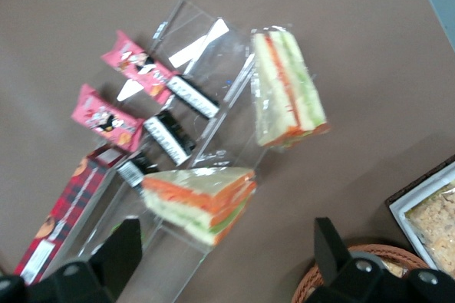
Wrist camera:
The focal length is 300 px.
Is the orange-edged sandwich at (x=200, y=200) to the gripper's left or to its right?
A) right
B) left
B
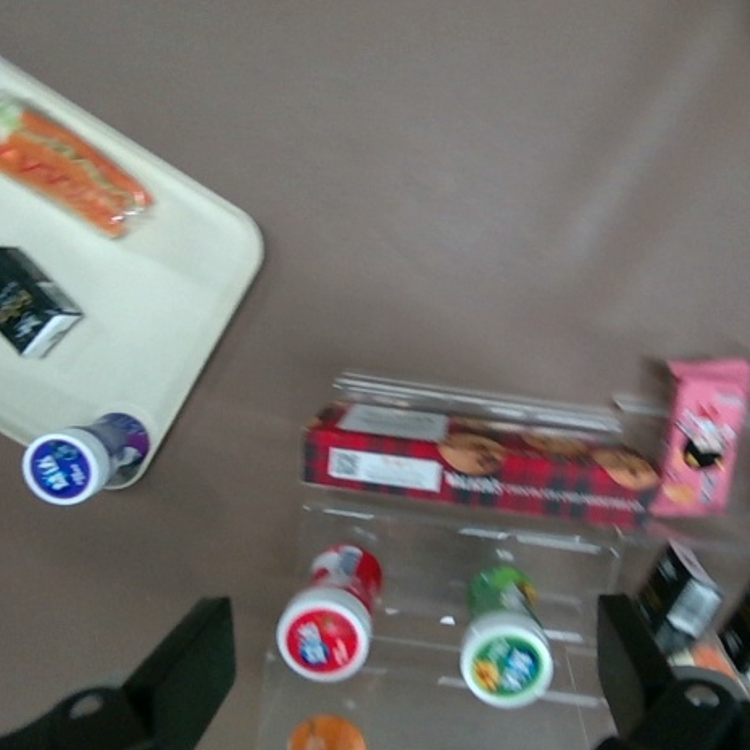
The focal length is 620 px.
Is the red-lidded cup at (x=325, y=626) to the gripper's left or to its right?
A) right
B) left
B
